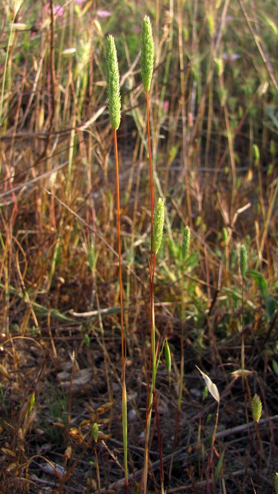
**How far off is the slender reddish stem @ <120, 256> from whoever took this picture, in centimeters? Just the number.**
33

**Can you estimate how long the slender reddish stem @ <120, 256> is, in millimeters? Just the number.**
117

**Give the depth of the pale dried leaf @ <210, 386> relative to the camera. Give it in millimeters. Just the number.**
372

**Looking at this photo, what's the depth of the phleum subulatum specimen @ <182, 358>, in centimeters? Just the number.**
41

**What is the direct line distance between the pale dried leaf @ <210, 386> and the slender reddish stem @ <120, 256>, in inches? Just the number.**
4

